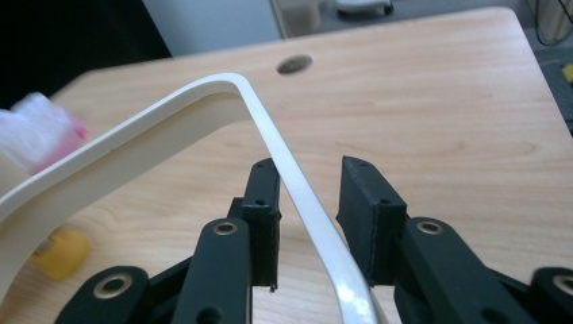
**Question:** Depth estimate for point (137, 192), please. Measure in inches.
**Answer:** 11.7 inches

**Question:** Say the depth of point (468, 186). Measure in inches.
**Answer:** 7.8 inches

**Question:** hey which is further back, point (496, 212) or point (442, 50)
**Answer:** point (442, 50)

